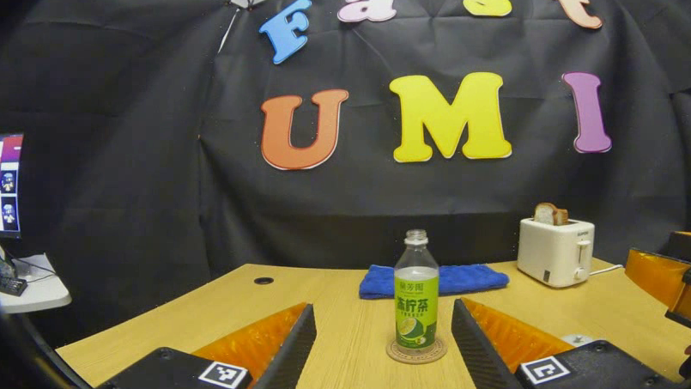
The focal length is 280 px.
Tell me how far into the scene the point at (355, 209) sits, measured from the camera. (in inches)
30.0 inches
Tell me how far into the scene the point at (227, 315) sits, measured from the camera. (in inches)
17.6 inches
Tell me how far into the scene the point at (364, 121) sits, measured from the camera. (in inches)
30.6 inches
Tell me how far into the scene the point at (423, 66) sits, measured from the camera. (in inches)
28.6 inches
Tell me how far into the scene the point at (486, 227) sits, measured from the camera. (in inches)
26.5 inches
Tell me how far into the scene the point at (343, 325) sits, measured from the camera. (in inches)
16.8 inches
